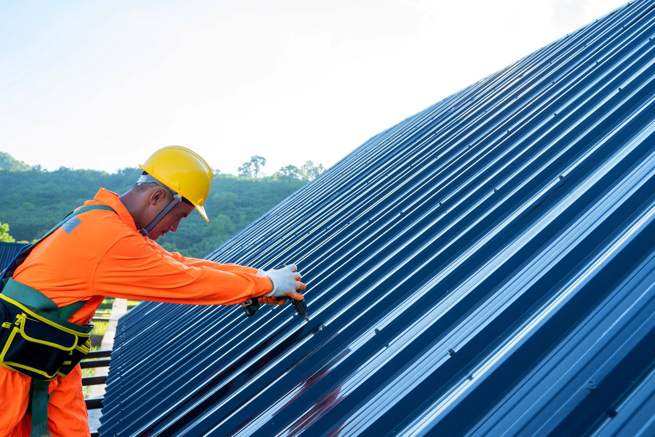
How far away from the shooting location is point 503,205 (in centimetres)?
350

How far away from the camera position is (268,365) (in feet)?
11.7

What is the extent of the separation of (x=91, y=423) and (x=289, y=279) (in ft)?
13.2

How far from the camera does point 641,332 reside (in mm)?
1675

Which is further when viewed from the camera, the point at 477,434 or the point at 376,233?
the point at 376,233

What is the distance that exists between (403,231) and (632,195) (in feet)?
6.82

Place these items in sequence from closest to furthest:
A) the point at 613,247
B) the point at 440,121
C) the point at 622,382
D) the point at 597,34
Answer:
1. the point at 622,382
2. the point at 613,247
3. the point at 597,34
4. the point at 440,121

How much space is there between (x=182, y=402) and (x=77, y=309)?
1662mm

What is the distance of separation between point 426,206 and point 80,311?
2947 millimetres

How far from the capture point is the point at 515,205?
3392 mm

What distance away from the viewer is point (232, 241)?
13.1 m

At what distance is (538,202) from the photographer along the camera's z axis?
125 inches

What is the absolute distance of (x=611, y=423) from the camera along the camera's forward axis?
1480 mm

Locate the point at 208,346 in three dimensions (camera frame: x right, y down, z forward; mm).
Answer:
(-1242, 1338, 5196)

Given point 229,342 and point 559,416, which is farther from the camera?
point 229,342

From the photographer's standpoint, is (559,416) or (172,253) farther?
(172,253)

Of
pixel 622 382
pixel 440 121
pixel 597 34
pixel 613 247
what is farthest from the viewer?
pixel 440 121

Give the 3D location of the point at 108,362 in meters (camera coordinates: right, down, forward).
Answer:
(-3.55, 2.32, 8.07)

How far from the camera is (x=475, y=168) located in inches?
181

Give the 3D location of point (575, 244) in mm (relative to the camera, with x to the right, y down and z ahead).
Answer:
(1219, 126, 2412)

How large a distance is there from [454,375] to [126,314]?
10.7 meters

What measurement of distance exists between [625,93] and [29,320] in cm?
441

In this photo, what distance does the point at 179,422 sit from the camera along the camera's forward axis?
3.70m
